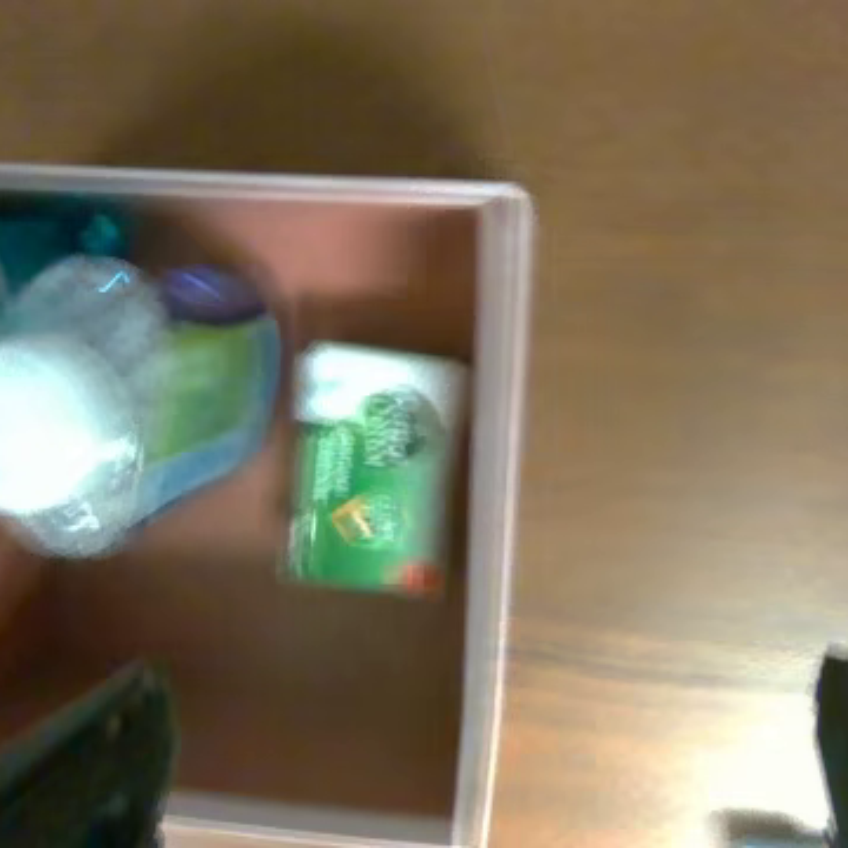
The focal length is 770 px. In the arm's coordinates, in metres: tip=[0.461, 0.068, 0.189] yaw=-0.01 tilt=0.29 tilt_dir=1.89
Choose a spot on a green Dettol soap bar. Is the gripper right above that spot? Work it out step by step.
Green Dettol soap bar: at (375, 396)
Going straight down, the gripper lands at: (528, 430)
Error right in the image ≈ -0.051 m
Error up in the image ≈ 0.015 m
Image right, in the arm's axes = (cos(yaw), sin(yaw)) = (cos(-0.01), sin(-0.01)) = (1.000, -0.010)
Image up, in the arm's axes = (-sin(yaw), cos(yaw)) = (0.010, 1.000)
Move = error right × image right + error up × image up = -0.051 × (1.000, -0.010) + 0.015 × (0.010, 1.000) = (-0.051, 0.016) m
Goal = tip + move = (0.461, 0.068) + (-0.051, 0.016) = (0.410, 0.084) m
Distance to move = √((-0.051)² + 0.016²) = 0.053 m
Lined up (within 0.02 m)? 0.053 ≥ 0.02, so no
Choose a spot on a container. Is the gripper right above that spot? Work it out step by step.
Container: at (338, 684)
Going straight down, the gripper lands at: (528, 430)
Error right in the image ≈ -0.075 m
Error up in the image ≈ -0.105 m
Image right, in the arm's axes = (cos(yaw), sin(yaw)) = (cos(-0.01), sin(-0.01)) = (1.000, -0.010)
Image up, in the arm's axes = (-sin(yaw), cos(yaw)) = (0.010, 1.000)
Move = error right × image right + error up × image up = -0.075 × (1.000, -0.010) + (-0.105) × (0.010, 1.000) = (-0.076, -0.104) m
Goal = tip + move = (0.461, 0.068) + (-0.076, -0.104) = (0.385, -0.036) m
Distance to move = √((-0.076)² + (-0.104)²) = 0.129 m
Lined up (within 0.02 m)? 0.129 ≥ 0.02, so no
